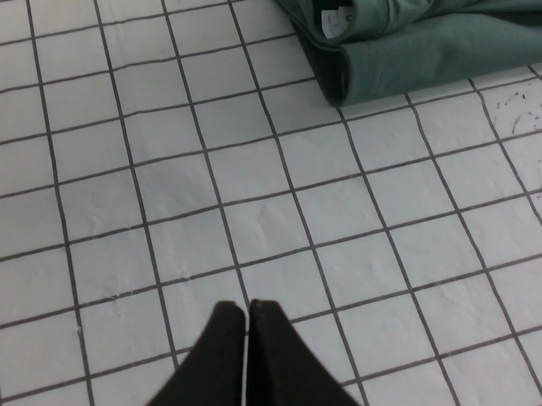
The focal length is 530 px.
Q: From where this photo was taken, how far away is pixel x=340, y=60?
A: Around 14.4 in
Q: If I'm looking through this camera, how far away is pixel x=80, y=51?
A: Around 14.4 in
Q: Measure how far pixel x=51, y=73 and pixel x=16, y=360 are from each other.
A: Around 7.5 in
